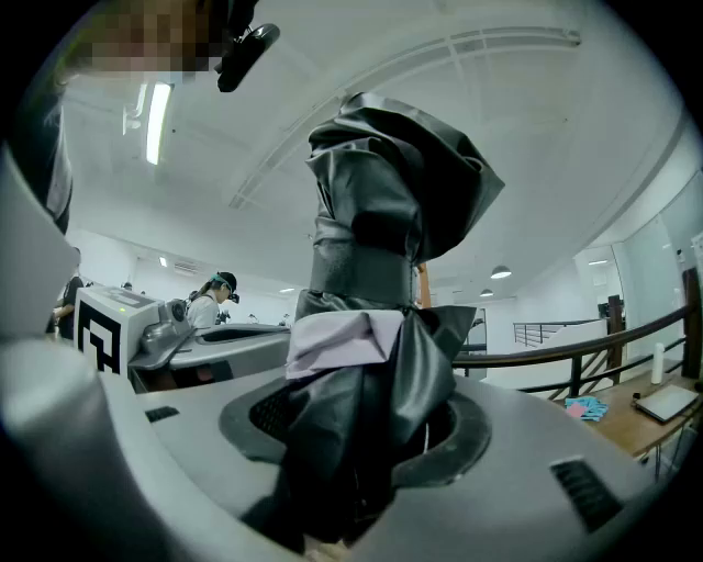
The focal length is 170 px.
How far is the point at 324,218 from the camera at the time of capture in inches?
3.77

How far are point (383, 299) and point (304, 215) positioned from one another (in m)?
3.403

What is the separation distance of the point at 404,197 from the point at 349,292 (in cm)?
6.3

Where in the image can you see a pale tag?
[341, 336]

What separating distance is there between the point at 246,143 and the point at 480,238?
4.672m

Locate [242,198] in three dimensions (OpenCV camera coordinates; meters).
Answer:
(-1.959, -1.466, 2.431)

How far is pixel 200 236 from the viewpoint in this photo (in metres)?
2.500

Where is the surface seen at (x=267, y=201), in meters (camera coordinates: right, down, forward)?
(-1.539, -1.432, 2.620)

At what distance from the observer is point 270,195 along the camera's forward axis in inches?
98.99

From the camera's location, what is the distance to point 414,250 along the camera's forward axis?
0.317 ft

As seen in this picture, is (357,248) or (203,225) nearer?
(357,248)

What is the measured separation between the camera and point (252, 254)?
319.8 cm

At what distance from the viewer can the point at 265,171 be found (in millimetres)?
2026

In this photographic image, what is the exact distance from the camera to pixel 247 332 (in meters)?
0.145

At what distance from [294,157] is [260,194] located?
97.9 cm

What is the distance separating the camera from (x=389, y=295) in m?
0.094

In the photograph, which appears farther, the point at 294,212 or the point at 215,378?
the point at 294,212

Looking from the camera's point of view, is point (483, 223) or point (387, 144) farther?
point (483, 223)
